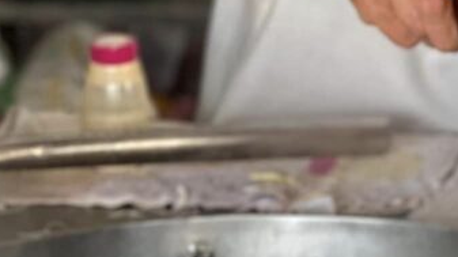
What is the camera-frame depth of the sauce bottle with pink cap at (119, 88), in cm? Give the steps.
Opposite edges: (119, 33), (119, 129)
Physical size across the view ~ 11.1 cm
Size in the image = 129 - 33 = 96 px
Focal length ~ 1910 px
Distance = focal length * physical size / size in the image = 1910 * 11.1 / 96 = 220.8 cm
